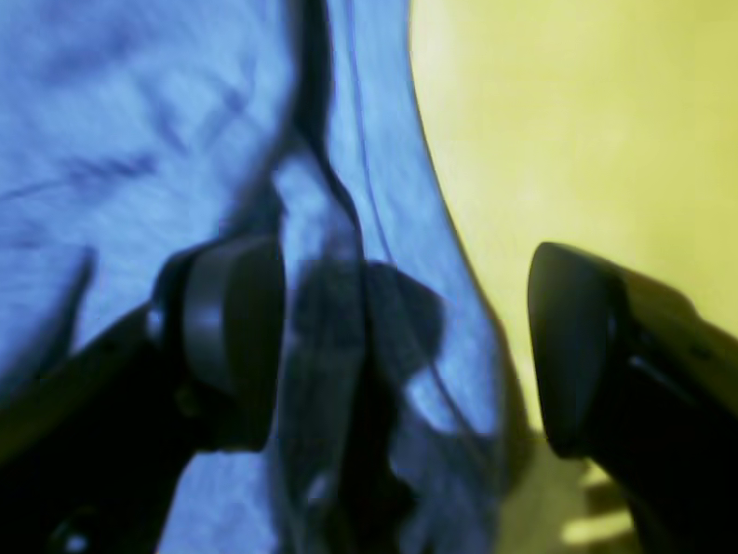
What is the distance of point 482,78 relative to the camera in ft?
0.451

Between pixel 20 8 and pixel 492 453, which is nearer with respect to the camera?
pixel 492 453

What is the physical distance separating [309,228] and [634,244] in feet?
0.263

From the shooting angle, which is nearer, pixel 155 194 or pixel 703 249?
pixel 703 249

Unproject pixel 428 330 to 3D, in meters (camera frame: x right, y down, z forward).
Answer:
(0.015, 0.013, 0.123)

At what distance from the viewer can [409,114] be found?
144 millimetres

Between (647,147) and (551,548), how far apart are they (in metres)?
0.100

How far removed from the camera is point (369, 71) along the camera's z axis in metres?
0.150

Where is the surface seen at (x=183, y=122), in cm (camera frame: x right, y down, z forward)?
(-5.5, -4.6, 15.9)

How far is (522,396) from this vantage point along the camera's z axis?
11.8cm

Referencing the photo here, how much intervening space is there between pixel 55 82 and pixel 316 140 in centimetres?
9.6

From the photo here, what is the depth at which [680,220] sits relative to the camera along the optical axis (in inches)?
4.52

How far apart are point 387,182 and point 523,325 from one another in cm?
5.4

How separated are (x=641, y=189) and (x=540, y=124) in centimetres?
3.0

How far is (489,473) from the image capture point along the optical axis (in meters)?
0.116

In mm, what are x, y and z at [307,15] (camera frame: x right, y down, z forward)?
(-18, -78, 156)

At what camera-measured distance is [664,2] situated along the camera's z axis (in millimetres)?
121

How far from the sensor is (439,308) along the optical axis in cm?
12.5

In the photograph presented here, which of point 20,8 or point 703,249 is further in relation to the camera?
point 20,8

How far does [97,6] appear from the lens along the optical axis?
0.601 feet

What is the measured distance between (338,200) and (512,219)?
0.152ft
